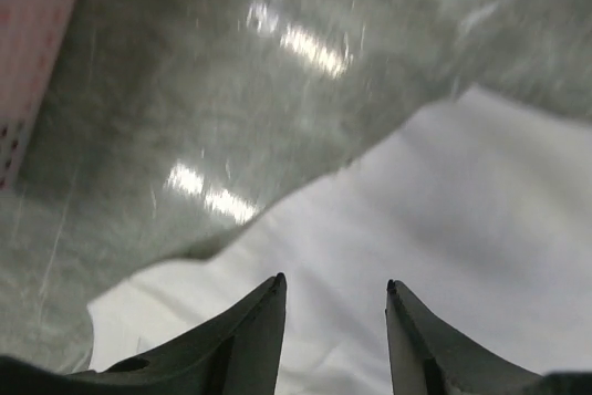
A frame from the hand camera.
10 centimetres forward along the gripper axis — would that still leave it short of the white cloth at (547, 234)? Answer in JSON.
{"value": false}
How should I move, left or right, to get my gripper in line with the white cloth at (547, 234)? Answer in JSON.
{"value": "right"}
